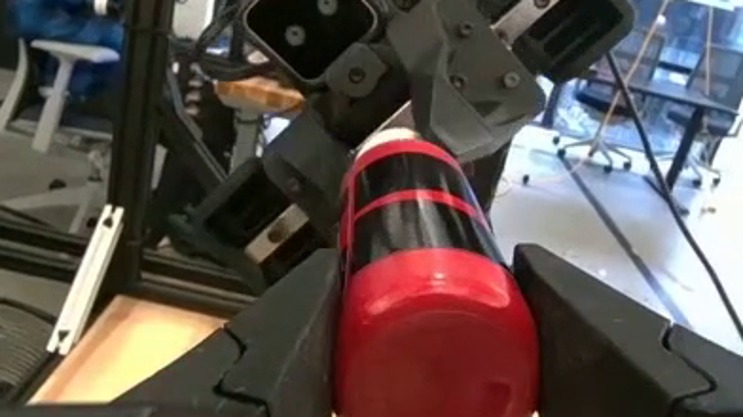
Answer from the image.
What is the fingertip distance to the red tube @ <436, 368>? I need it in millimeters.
23
